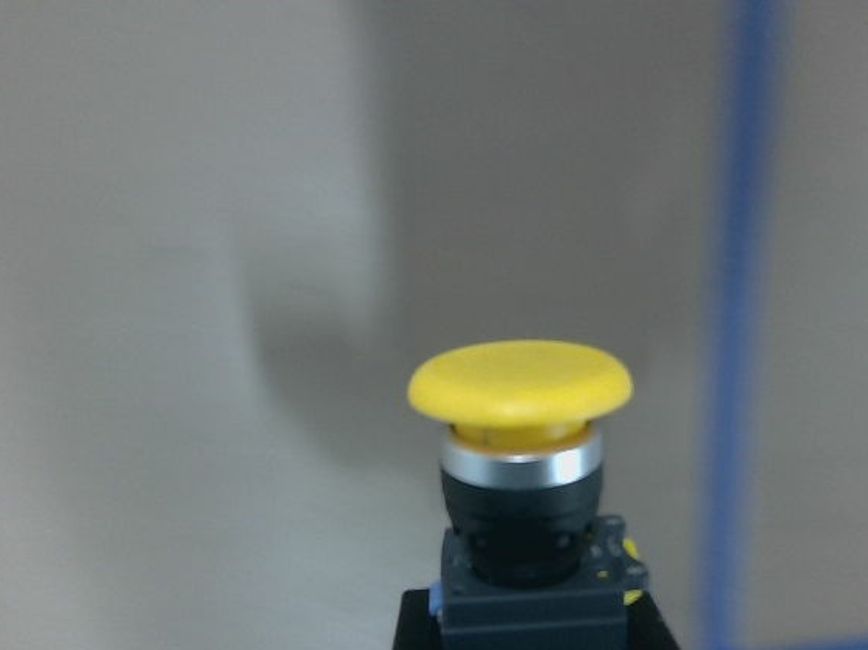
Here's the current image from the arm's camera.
**Question:** Give an estimate of the overall length of the yellow-capped push-button switch at <517, 395>. Measure in millimeters. Answer in a sentence.
**Answer:** It's about 44 millimetres long.

**Question:** Give me the range from the camera to the yellow-capped push-button switch at <517, 395>. Measure in millimeters. Tell me briefly.
**Answer:** About 134 millimetres.

